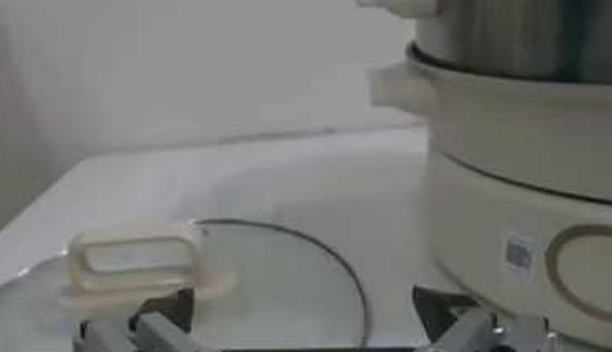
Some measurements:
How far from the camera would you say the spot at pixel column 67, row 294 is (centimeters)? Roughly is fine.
35 cm
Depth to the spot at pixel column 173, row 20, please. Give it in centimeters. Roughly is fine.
67 cm
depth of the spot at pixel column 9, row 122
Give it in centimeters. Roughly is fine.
71 cm
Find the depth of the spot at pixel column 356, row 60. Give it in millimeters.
685 mm
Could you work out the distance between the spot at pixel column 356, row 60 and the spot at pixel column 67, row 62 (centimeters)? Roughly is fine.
37 cm
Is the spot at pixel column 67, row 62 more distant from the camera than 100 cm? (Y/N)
N
